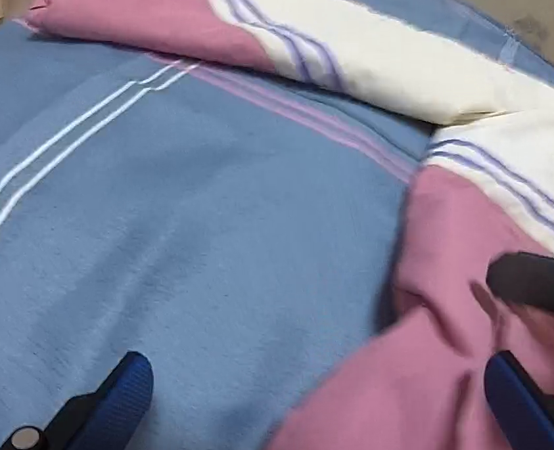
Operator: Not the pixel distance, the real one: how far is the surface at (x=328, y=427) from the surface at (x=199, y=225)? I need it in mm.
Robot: 117 mm.
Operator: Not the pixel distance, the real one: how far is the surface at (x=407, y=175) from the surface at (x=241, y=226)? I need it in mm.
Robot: 141 mm.
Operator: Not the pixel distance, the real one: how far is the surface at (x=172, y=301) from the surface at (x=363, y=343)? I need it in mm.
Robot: 95 mm.
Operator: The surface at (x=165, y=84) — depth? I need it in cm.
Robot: 27.5 cm.
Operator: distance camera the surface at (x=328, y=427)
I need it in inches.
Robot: 5.5 in.
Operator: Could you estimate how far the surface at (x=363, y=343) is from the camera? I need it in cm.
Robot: 19.0 cm.
